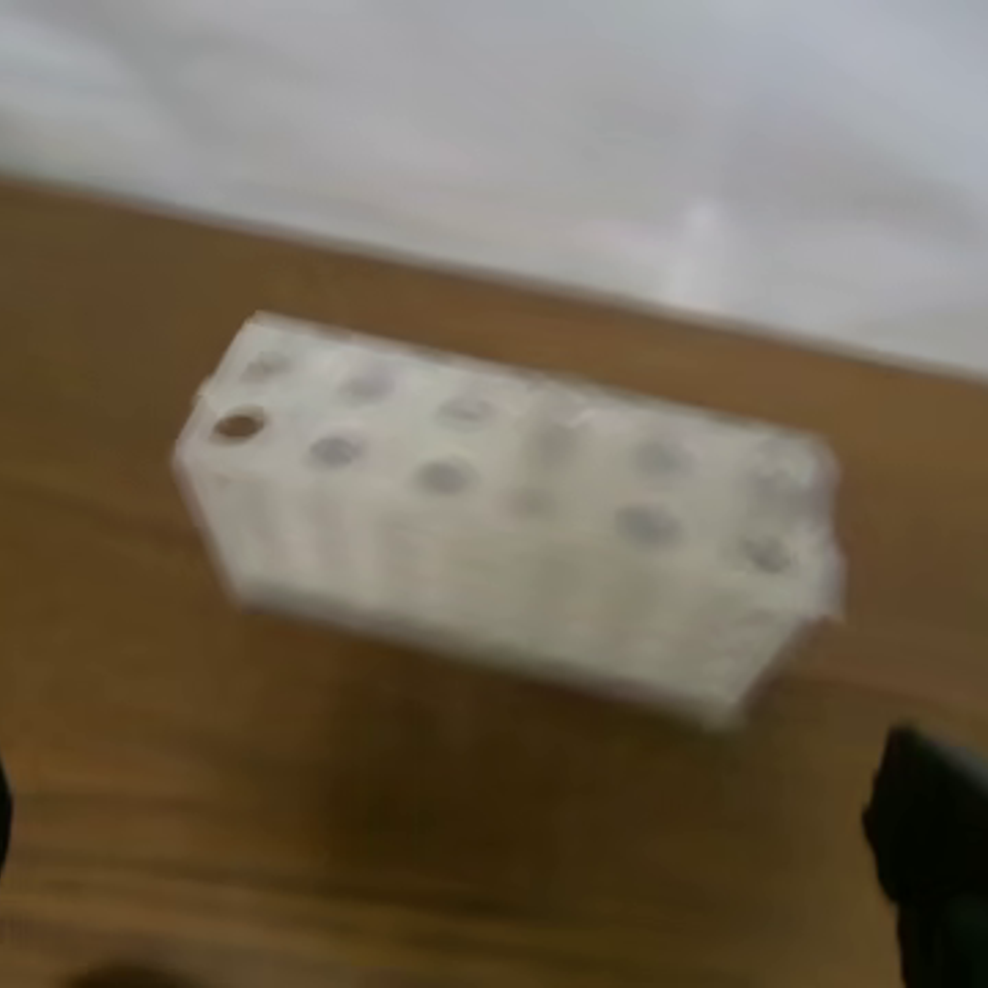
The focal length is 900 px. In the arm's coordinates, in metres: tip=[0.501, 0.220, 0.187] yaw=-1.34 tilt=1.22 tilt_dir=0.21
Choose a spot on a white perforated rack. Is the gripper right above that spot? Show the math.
White perforated rack: at (539, 522)
Where the gripper would land: below the image
Gap right in the image ≈ 0.022 m
Gap up in the image ≈ 0.107 m
Image right, in the arm's axes = (cos(yaw), sin(yaw)) = (cos(-1.34), sin(-1.34)) = (0.229, -0.973)
Image up, in the arm's axes = (-sin(yaw), cos(yaw)) = (0.973, 0.229)
Move = gap right · image right + gap up · image up = 0.022 · (0.229, -0.973) + 0.107 · (0.973, 0.229) = (0.109, 0.003) m
New position = tip + move = (0.501, 0.220) + (0.109, 0.003) = (0.610, 0.223) m
Distance to move = √(0.109² + 0.003²) = 0.109 m
Lined up (within 0.02 m)? 0.109 ≥ 0.02, so no
